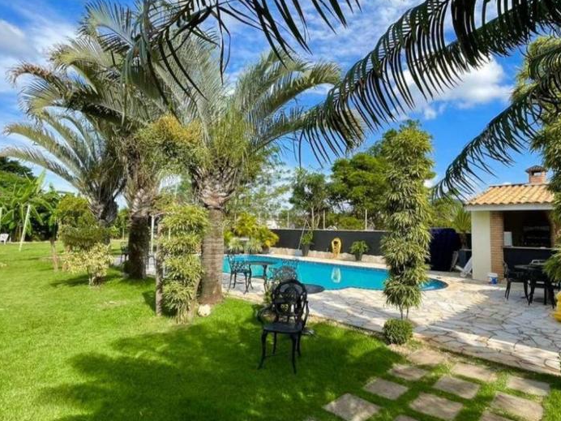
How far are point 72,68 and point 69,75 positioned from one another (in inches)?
31.9

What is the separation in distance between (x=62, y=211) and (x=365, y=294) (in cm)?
1324

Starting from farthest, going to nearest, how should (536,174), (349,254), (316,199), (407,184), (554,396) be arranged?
(316,199)
(349,254)
(536,174)
(407,184)
(554,396)

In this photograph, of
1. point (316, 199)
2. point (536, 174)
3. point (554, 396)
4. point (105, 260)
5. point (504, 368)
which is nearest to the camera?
point (554, 396)

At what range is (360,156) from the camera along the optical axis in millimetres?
28969

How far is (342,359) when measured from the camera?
5298 millimetres

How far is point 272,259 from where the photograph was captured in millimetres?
20884

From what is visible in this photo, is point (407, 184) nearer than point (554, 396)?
No

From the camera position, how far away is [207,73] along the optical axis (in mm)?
7469

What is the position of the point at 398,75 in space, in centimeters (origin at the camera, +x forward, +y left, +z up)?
(229, -81, 92)

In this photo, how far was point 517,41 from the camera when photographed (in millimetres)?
2242

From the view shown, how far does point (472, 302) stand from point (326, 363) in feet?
19.2

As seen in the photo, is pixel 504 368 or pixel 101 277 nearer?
pixel 504 368

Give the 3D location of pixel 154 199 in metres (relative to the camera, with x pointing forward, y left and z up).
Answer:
(12.04, 4.14, 0.40)

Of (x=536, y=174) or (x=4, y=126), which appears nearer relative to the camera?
(x=4, y=126)

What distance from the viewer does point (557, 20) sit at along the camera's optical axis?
1943mm

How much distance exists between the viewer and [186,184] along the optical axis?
14226 mm

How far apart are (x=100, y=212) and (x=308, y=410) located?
37.1 feet

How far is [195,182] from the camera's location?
8325mm

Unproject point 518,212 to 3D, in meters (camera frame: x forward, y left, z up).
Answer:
(17.47, -12.60, -0.12)

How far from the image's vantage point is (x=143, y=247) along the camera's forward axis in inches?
477

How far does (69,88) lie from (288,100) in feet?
17.6

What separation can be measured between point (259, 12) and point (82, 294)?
34.5ft
